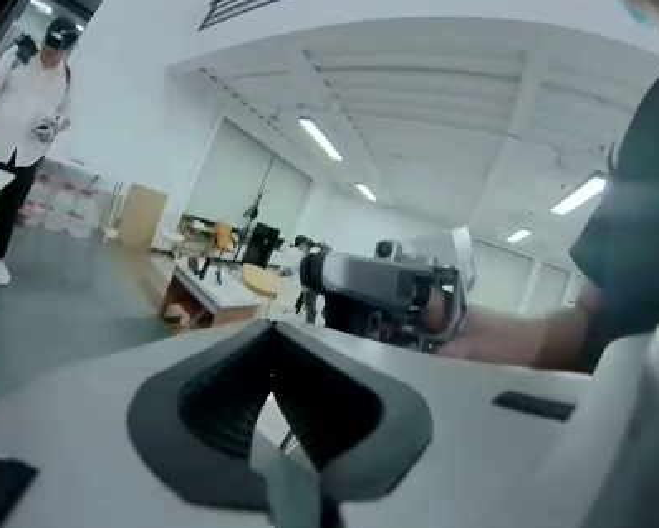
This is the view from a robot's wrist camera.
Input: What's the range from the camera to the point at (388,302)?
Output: 17.0 cm or so.
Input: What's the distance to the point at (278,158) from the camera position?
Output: Its depth is about 465.5 cm.
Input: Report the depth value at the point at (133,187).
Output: 242.9 cm.
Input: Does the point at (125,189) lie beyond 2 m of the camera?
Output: Yes
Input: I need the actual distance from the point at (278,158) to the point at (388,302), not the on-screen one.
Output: I'd say 507.5 cm.
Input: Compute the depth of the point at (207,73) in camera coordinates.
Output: The depth is 253.3 cm.
